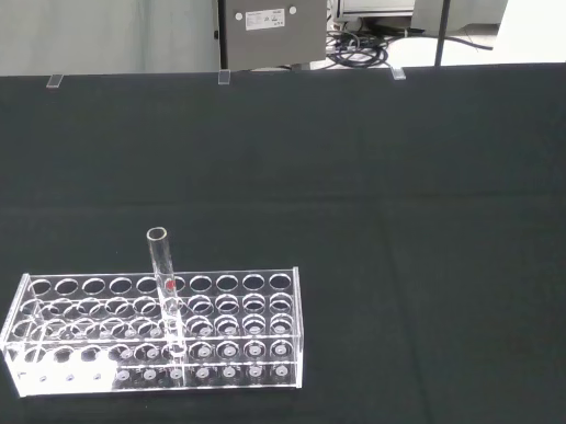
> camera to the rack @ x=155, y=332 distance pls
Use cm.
Roughly 61.0 centimetres
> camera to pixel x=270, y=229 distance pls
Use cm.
Roughly 77.3 centimetres
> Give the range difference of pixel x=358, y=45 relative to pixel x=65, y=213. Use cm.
Roughly 178.4 centimetres
